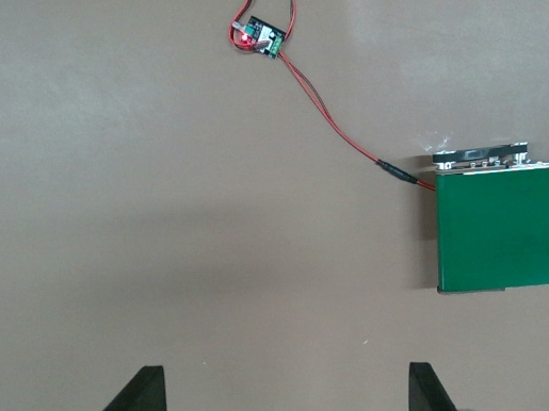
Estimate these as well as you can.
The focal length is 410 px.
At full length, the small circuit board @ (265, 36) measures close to 5.0 centimeters.
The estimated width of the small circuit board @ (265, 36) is 3.4 centimeters.
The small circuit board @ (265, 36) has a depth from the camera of 51.5 centimeters.
